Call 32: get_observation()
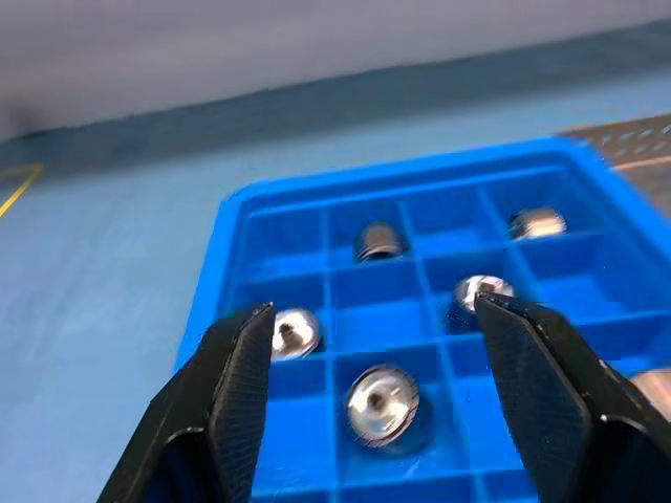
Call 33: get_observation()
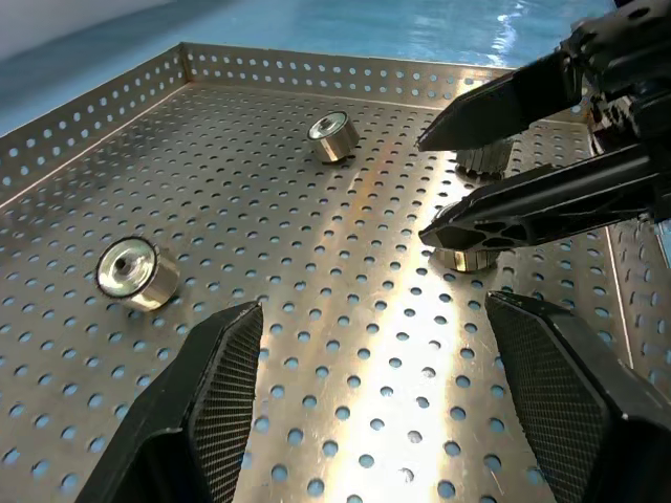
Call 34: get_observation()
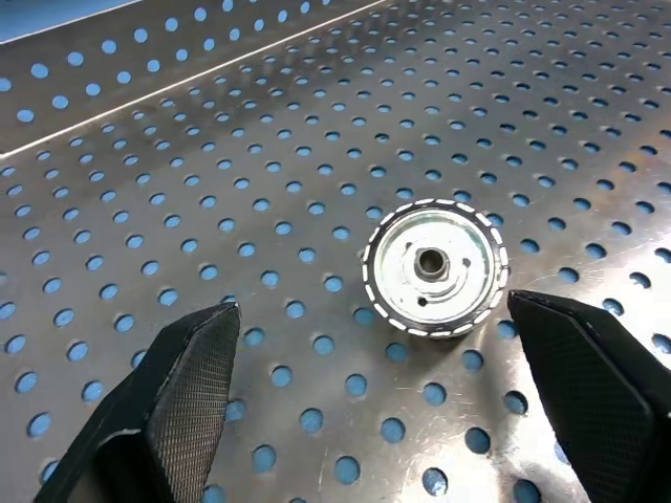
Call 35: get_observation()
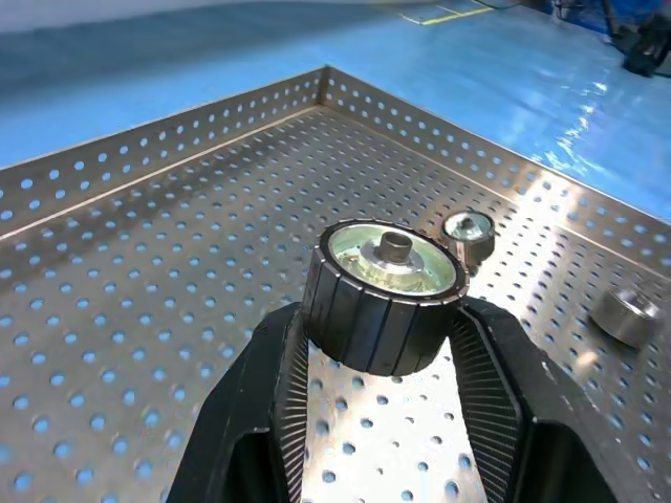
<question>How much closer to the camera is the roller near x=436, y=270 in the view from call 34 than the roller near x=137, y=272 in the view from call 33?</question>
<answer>96mm</answer>
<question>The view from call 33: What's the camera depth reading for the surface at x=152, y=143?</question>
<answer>369mm</answer>
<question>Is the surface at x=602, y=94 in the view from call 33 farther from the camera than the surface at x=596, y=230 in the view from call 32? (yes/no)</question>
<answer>no</answer>
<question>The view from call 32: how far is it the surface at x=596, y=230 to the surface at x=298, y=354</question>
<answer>177mm</answer>
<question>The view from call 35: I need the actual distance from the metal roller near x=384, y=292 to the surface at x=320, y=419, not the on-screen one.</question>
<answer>127mm</answer>
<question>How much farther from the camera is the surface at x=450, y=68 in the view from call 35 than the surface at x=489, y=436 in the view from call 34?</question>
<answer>470mm</answer>
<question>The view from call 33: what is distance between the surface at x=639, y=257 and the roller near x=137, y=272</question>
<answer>279mm</answer>
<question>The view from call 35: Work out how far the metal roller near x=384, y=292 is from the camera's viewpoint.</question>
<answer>83mm</answer>
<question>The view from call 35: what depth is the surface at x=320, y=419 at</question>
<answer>189mm</answer>
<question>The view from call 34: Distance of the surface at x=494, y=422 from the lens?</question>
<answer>114mm</answer>
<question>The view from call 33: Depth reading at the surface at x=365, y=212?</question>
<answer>290mm</answer>
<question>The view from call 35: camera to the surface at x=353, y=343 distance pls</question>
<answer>88mm</answer>
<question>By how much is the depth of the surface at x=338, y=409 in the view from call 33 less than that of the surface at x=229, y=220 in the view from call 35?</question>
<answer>74mm</answer>
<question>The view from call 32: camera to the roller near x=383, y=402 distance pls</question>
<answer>181mm</answer>
